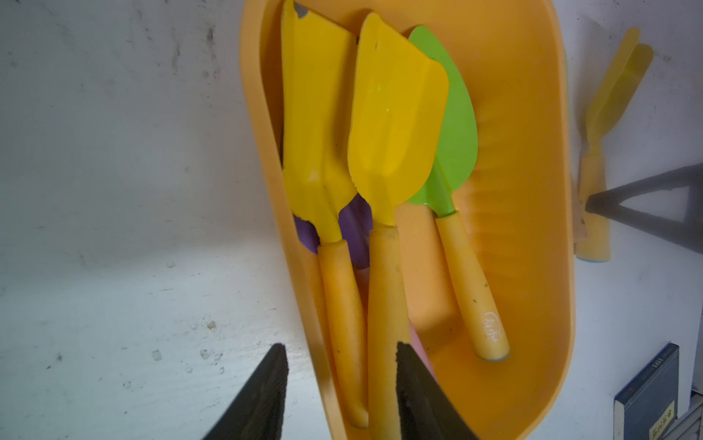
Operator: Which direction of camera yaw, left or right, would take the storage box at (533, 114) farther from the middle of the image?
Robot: Left
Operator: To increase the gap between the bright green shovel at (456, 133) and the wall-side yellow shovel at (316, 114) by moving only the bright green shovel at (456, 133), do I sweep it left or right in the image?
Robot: Right
